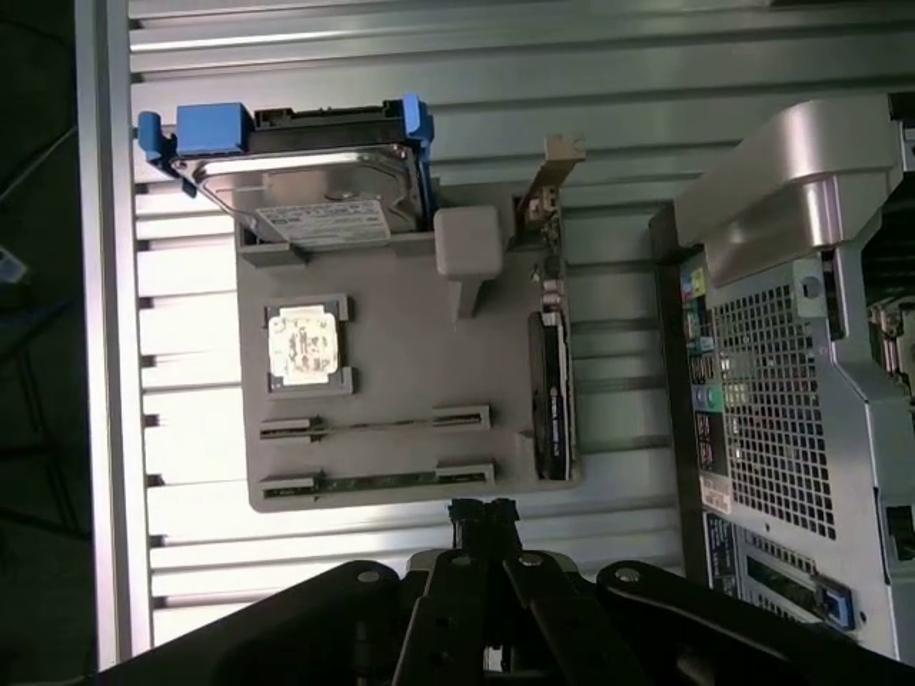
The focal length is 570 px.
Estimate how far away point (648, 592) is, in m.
0.097
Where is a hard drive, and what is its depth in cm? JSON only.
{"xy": [322, 179], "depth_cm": 24.6}
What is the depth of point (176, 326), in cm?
37.6
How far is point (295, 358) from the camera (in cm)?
35.3
